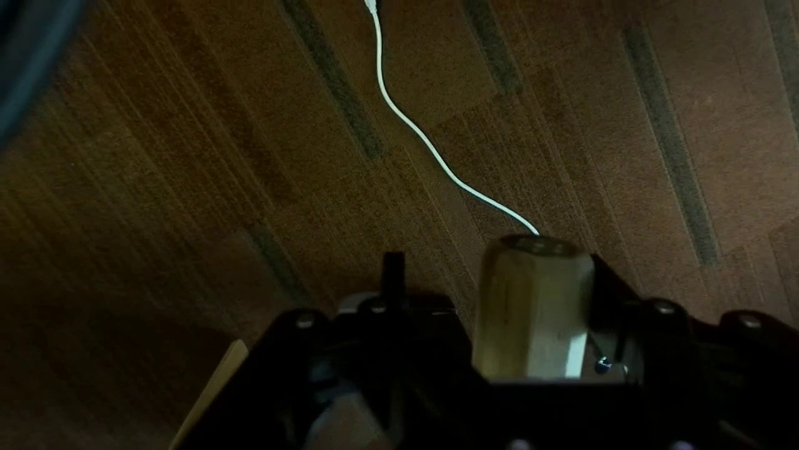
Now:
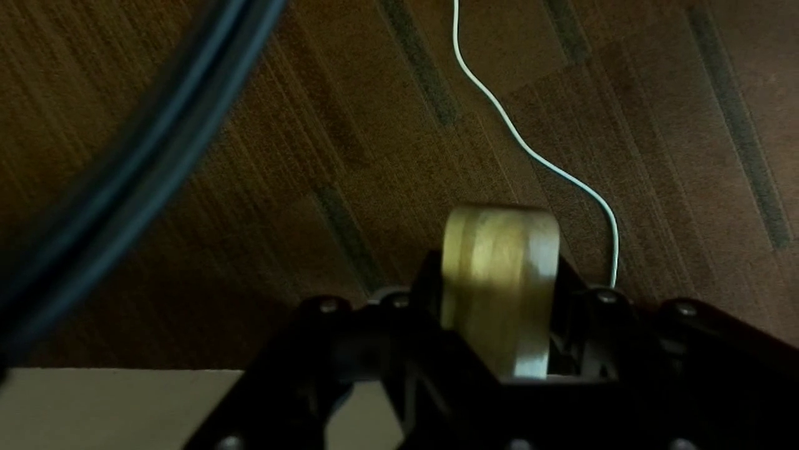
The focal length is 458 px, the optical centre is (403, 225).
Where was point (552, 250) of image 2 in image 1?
moved
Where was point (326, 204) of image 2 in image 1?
[256, 239]
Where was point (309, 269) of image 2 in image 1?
[244, 300]
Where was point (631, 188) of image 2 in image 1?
[561, 213]
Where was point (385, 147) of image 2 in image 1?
[312, 182]
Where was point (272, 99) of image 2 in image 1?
[194, 140]
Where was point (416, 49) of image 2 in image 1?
[340, 83]
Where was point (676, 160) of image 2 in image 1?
[607, 184]
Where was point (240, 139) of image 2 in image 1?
[165, 180]
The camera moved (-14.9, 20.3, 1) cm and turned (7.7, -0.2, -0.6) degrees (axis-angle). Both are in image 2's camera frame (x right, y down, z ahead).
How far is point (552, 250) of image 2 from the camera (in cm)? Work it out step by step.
In image 1: it moved, so can't triangulate
Estimated depth ≈ 13.4 cm
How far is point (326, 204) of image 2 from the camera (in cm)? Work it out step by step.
In image 1: (256, 239)
Lens distortion: small
With the camera's turn undone = (256, 239) rotated by (-7.7, 0.2, 0.6) degrees = (255, 300)
Disparity in y = 300 - 204 = 96 px
Pixels from centre = 300 - 225 = 75 px
Depth = (focal length × move down - pixels from centre × move ahead) / disparity = (458 × 20.3 - 75 × 1) / 96 = (9297.4 - 75) / 96 = 9222.4 / 96 = 96.1 cm
